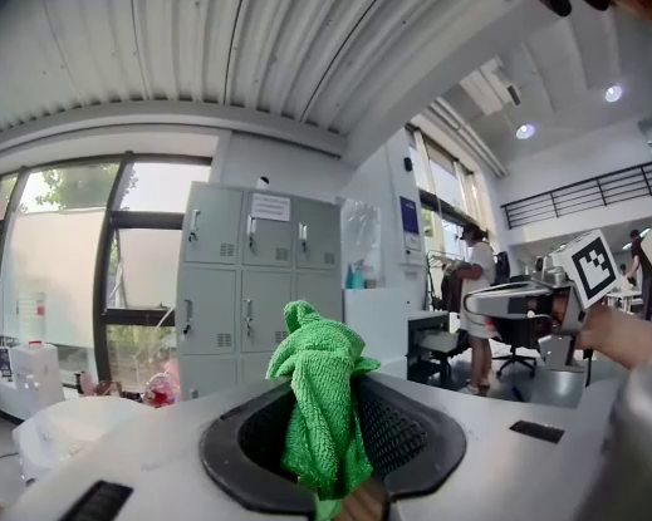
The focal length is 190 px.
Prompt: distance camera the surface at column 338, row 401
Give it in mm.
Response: I'd estimate 76 mm.

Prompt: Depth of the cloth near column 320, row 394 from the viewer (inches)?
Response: The cloth near column 320, row 394 sits about 3.0 in away.

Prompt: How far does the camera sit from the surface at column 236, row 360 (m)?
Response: 0.825 m.

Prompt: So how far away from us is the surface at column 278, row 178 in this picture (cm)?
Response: Depth: 159.1 cm.

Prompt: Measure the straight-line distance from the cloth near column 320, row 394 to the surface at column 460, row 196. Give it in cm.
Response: I get 533.9 cm.

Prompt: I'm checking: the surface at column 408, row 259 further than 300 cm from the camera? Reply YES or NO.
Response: NO

